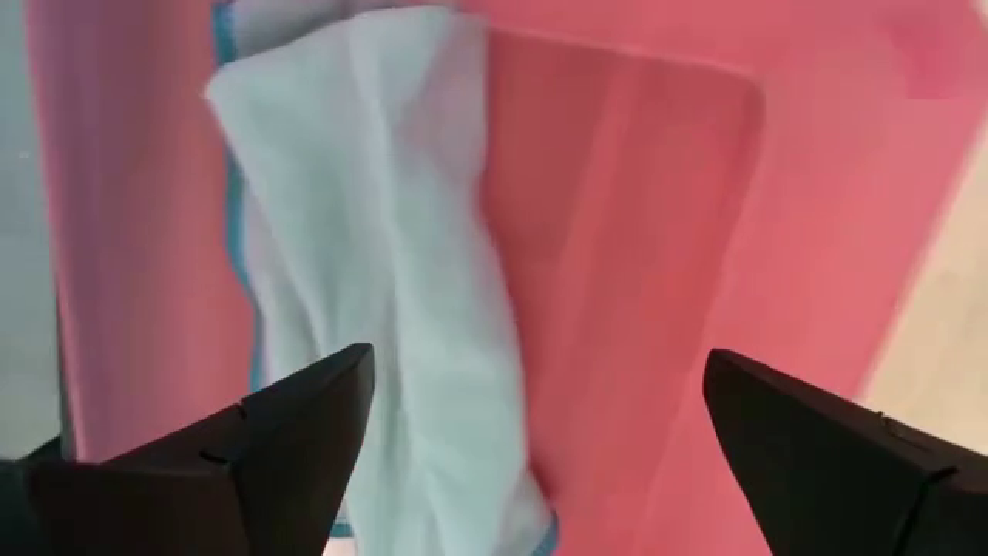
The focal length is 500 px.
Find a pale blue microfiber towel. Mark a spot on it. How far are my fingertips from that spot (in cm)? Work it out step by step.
Where the fingertips would meet: at (544, 370), depth: about 11.0 cm
Pale blue microfiber towel: at (348, 108), depth: about 14.0 cm
Ahead = object depth - fingertip depth = 14.0 - 11.0 = 3.0 cm
Right of the fingertips: about -5.2 cm
Down from the fingertips: about -6.8 cm
Distance = sqrt(ahead^2 + right^2 + down^2) = sqrt(3.0^2 + (-5.2)^2 + (-6.8)^2) = 9.1 cm
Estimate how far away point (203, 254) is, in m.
0.178
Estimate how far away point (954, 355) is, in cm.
17.6
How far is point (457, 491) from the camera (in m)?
0.178
